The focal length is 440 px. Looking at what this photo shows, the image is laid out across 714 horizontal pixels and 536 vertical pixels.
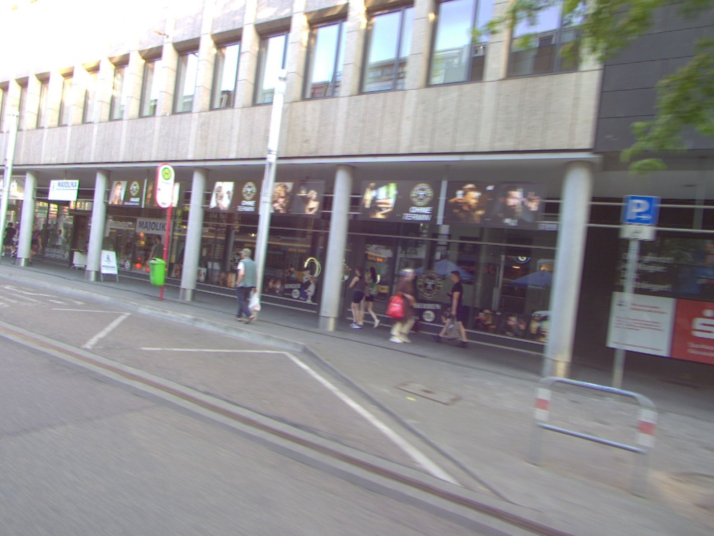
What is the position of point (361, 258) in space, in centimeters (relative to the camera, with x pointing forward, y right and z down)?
(1383, 14, -29)

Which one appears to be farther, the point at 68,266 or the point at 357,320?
the point at 68,266

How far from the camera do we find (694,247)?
9.41 m

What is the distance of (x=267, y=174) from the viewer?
35.7 feet

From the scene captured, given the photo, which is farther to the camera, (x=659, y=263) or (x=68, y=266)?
(x=68, y=266)

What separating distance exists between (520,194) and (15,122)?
20911 millimetres

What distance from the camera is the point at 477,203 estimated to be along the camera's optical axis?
8.95 meters

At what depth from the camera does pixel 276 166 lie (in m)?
11.1

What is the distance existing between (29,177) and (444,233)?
16.9 metres

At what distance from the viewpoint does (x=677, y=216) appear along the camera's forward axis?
31.5 feet

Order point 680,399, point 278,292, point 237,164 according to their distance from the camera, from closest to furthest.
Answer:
point 680,399
point 237,164
point 278,292

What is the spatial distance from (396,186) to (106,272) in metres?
12.0

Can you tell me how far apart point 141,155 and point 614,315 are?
556 inches

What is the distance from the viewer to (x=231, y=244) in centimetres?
2097

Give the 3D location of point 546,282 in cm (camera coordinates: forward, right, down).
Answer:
(1506, 653, 50)

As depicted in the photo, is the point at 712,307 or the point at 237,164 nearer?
the point at 712,307

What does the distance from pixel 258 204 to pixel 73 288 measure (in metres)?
5.84

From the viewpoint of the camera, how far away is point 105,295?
11971 millimetres

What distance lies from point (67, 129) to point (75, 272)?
21.0 feet

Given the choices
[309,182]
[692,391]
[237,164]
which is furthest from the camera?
[309,182]

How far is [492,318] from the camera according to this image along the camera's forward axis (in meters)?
11.6

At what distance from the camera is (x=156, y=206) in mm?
12033

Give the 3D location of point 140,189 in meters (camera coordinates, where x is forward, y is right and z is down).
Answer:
(14.59, -7.08, -2.47)
